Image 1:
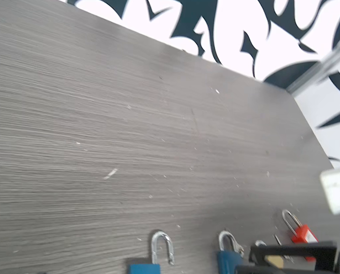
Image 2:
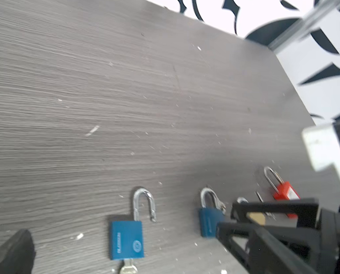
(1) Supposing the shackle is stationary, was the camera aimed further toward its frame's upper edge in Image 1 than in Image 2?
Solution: yes
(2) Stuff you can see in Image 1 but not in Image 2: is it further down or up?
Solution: up
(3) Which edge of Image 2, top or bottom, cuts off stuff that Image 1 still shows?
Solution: top
